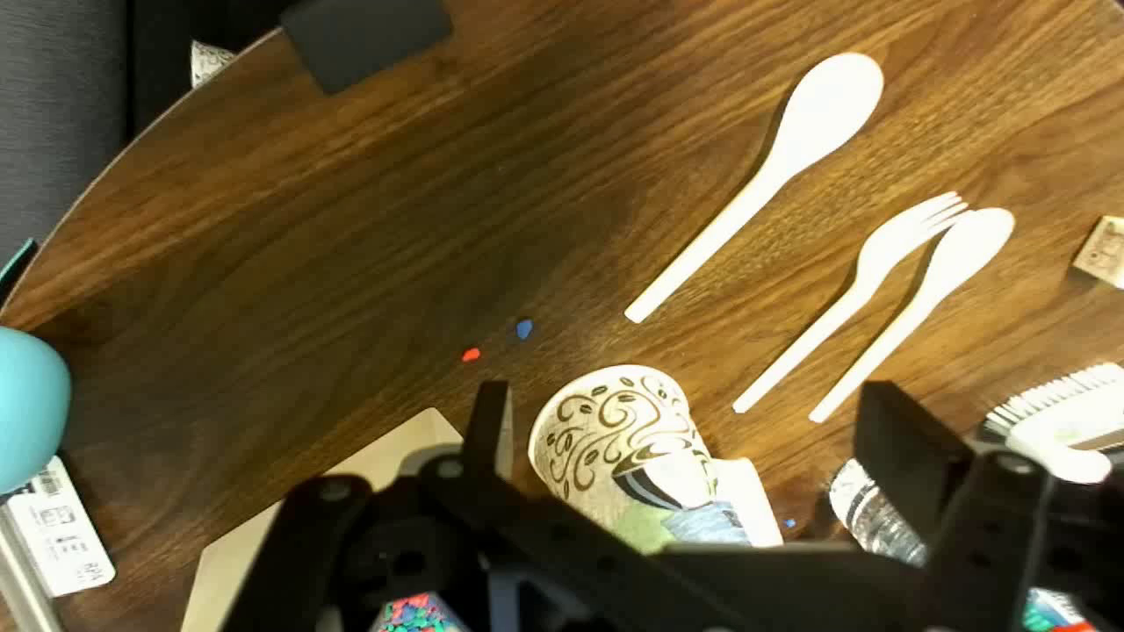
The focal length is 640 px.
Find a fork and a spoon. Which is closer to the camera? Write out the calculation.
Fork: at (923, 220), depth ~ 31.9 cm
Spoon: at (837, 93), depth ~ 27.7 cm
Compare the depths: 27.7 < 31.9
Closer to the camera: spoon
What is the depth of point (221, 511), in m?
0.304
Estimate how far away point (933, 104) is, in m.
0.294
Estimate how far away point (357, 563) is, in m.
0.099
